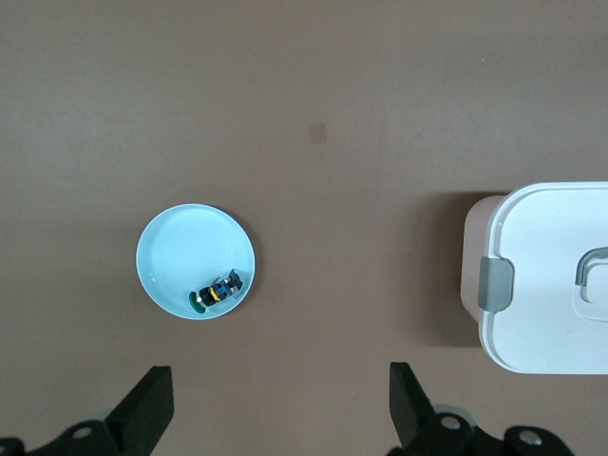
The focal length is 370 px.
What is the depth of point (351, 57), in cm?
53.4
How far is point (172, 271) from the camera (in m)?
0.579
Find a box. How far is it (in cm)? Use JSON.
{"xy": [560, 285], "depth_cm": 43.7}
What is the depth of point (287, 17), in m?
0.526
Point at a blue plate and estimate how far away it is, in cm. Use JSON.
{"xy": [176, 252], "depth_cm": 57.5}
